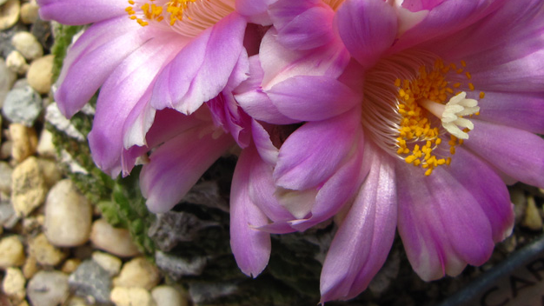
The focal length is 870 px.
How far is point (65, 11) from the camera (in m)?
0.128
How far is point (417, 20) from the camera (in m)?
0.107
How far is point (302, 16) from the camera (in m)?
0.106
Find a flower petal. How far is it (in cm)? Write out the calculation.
Pixel: (362, 235)
Edge pixels: (338, 299), (390, 160)
Apparent span = sqrt((390 - 338)**2 + (299 - 160)**2) = 148 px
Actual span ~ 2.0 cm
Distance = focal length * actual span / apparent span = 870 * 2.0 / 148 = 11.8 cm
